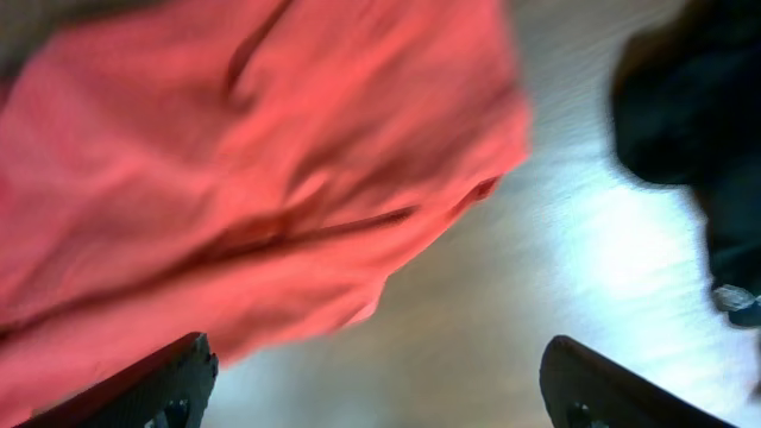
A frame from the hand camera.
Where does the black garment at pixel (687, 90) sit, left or right, with respect to the gripper? -> right
What distance separates the black garment at pixel (687, 90) from the camera? Give it in centimeters. A rough figure will do. Number only. -> 20
